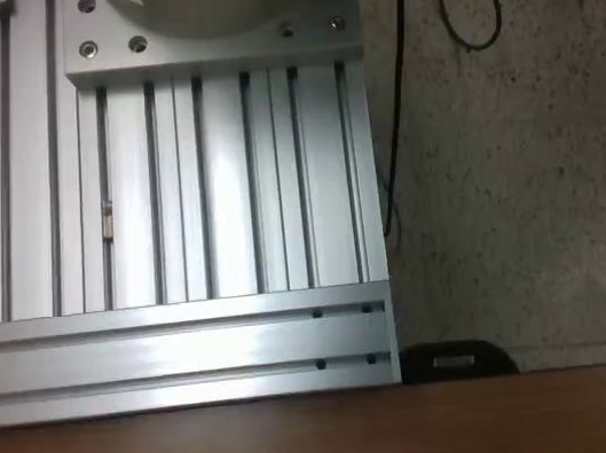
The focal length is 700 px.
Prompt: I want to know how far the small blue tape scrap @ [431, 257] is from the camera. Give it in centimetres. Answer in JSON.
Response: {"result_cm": null}

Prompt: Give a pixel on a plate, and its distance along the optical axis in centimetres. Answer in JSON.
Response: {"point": [189, 197], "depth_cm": 42.5}

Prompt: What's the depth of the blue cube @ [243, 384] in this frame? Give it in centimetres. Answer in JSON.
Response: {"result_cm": null}

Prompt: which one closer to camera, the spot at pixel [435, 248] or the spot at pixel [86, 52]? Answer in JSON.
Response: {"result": "spot at pixel [86, 52]"}

